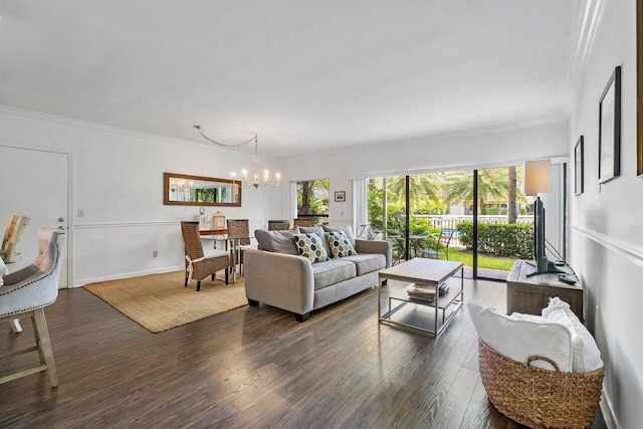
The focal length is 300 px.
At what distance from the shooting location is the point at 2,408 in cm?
168

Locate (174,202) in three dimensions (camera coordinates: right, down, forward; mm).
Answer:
(-2698, -221, 5414)

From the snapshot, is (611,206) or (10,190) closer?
(611,206)

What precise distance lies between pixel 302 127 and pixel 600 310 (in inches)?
155

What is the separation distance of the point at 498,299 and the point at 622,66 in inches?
118

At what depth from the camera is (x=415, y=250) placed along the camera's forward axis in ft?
18.7

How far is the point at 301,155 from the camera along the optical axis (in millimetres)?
6812

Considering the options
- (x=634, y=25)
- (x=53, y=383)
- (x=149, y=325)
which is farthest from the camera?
(x=149, y=325)

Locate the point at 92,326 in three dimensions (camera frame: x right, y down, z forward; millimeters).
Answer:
(-2219, 1083, 2867)

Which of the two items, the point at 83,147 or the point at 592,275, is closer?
the point at 592,275

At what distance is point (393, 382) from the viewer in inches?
76.0

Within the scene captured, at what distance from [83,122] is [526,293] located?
5860 mm

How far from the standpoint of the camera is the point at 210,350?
237 centimetres

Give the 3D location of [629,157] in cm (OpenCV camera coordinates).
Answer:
(134, -25, 128)

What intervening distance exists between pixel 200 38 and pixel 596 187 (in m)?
3.06

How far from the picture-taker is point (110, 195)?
4672 millimetres

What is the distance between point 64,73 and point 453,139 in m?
5.16

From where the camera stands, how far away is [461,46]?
92.5 inches

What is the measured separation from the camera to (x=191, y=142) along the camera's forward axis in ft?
18.2

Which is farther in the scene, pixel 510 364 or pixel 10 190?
pixel 10 190

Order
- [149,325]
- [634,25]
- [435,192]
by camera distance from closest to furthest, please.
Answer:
[634,25]
[149,325]
[435,192]

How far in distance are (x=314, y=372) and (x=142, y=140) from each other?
15.8 feet

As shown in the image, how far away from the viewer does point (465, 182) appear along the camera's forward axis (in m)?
5.24
